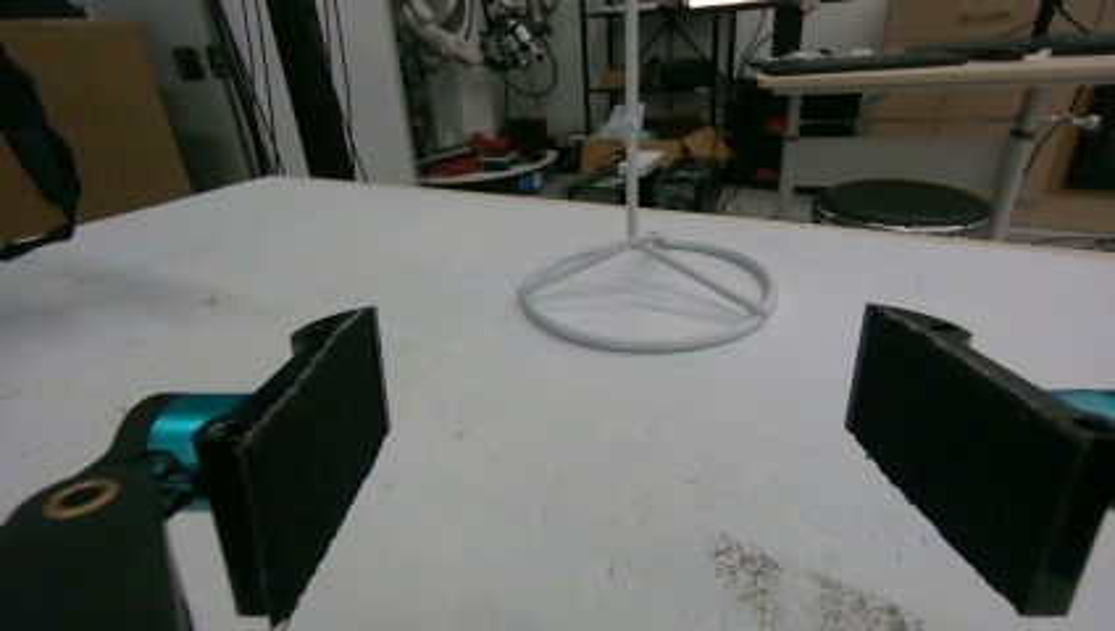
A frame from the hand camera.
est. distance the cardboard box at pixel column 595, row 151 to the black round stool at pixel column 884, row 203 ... 1427mm
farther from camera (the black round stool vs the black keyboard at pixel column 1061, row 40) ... The black keyboard
